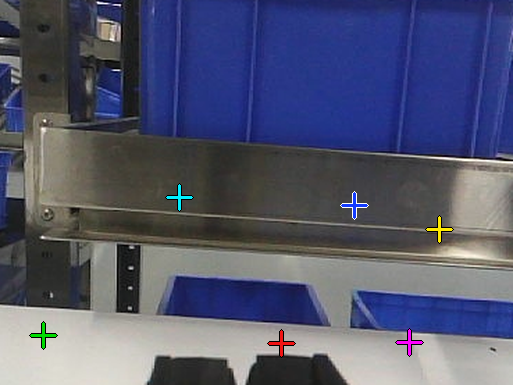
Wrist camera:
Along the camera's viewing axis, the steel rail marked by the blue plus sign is 63 centimeters out.
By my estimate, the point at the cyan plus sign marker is 62 centimeters from the camera.
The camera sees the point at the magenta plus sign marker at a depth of 65 centimeters.
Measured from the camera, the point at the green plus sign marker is 60 centimeters away.
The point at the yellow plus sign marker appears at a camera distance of 64 centimeters.
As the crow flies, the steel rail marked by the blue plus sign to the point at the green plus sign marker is 30 centimeters.
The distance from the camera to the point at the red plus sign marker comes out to 62 centimeters.
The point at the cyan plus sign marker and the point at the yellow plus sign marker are 24 centimeters apart.
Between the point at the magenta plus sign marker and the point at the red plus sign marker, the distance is 12 centimeters.
